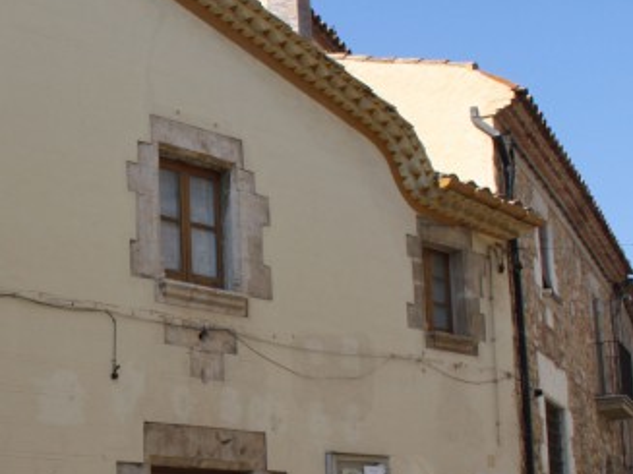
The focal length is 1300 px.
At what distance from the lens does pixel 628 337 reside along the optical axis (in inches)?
1004

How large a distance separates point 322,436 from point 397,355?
148 cm

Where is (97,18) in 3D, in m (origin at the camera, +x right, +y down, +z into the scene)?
(-1.74, -1.75, 10.40)

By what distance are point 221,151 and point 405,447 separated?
3.36 metres

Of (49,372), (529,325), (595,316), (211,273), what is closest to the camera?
(49,372)

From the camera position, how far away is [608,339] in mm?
22045

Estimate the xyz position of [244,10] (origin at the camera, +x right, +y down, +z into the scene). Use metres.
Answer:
(-0.63, -1.96, 11.46)

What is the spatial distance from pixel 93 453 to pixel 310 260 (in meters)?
3.22

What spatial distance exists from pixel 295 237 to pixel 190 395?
6.93 ft

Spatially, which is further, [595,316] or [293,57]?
[595,316]

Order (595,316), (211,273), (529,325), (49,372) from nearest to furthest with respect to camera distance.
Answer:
1. (49,372)
2. (211,273)
3. (529,325)
4. (595,316)

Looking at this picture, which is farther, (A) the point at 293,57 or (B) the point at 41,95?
(A) the point at 293,57

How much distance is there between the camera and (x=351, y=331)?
39.2 feet

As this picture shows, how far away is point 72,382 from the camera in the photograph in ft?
30.4

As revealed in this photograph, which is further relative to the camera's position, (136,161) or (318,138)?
(318,138)

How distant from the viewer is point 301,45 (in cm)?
1192

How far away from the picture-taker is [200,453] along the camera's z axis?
10.1 metres

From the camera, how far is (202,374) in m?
10.3

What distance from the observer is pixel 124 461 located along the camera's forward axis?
9.52 m

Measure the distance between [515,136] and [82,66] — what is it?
7.53 metres

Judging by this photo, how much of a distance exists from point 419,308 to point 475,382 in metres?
1.13

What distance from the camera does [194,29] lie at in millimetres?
11243

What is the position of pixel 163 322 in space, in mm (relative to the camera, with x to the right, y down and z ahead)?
(-1191, 663, 10104)
